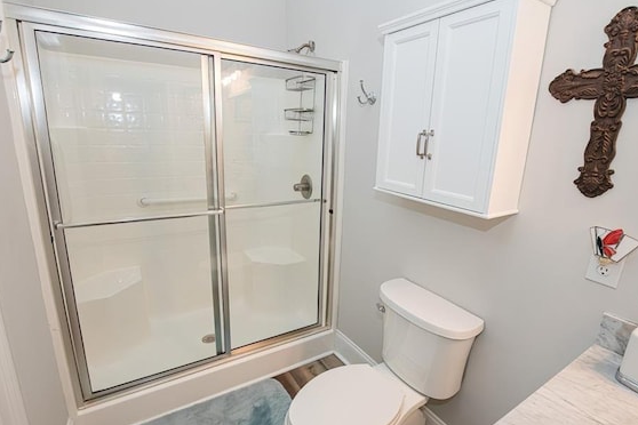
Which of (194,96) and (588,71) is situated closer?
(588,71)

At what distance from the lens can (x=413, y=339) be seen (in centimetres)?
137

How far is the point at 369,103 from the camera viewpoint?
172cm

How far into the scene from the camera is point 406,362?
141 centimetres

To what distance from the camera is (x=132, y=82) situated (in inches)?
80.4

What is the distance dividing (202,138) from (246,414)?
150 centimetres

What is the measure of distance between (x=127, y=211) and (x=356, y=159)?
1487 mm

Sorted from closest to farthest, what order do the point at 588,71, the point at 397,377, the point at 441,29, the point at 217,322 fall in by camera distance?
the point at 588,71, the point at 441,29, the point at 397,377, the point at 217,322

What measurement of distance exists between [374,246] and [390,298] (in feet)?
1.36

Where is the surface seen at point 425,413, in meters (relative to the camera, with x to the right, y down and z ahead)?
(0.52, 0.97, 1.62)

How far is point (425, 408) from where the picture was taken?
1624 millimetres

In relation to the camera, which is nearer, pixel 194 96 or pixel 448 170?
pixel 448 170

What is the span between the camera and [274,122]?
233cm

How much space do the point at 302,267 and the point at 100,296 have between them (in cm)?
122

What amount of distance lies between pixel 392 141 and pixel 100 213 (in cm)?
171

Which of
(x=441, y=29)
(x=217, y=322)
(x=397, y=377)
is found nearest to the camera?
(x=441, y=29)

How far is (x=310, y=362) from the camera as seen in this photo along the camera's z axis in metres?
2.17

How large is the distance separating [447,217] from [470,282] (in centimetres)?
28

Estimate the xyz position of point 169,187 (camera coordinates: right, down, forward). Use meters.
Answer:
(-1.00, -0.16, 2.27)

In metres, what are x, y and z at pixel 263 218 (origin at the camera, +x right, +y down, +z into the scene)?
(-0.39, 0.05, 2.40)

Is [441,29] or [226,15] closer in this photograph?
[441,29]

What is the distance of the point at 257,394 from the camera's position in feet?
6.18

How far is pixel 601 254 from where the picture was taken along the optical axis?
952 mm
